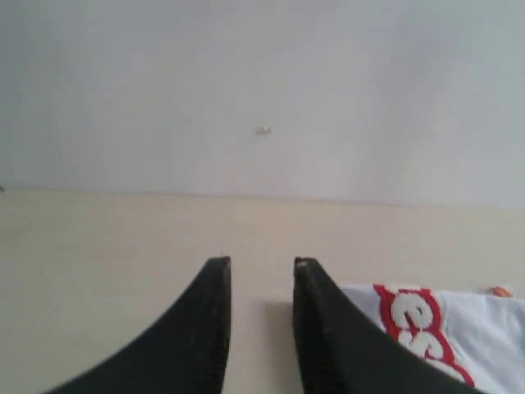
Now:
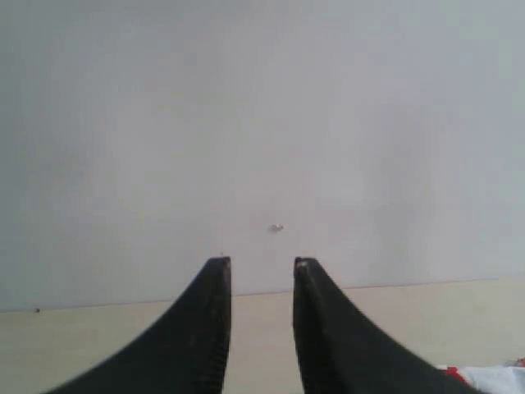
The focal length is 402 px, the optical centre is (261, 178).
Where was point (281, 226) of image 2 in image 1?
[269, 130]
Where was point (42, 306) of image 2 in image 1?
[7, 184]
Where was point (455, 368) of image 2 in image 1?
[429, 290]
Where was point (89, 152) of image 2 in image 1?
[56, 13]
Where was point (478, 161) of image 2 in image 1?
[493, 83]
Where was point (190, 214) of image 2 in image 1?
[172, 104]
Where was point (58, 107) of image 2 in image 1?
out of view
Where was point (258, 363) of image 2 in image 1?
[230, 263]
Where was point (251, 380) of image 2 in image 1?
hidden
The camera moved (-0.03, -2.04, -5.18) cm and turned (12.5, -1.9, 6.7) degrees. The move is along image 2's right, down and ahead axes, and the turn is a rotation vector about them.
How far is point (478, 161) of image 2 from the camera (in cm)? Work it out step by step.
In image 1: (493, 83)
Lens distortion: small
Without the rotation = (493, 83) rotated by (-12.5, 1.9, -6.7) degrees = (495, 145)
Shift in x = 495 - 478 = 17 px
Pixels from centre = 495 - 261 = 234 px
Depth = (focal length × move right - pixels from centre × move ahead) / shift = (402 × (-0.03) - 234 × (-5.18)) / 17 = (-12.06 - (-1212.12)) / 17 = 1200.06 / 17 = 70.6 cm
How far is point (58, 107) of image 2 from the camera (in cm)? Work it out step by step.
In image 1: out of view, so can't triangulate
Estimated depth ≈ 57.3 cm
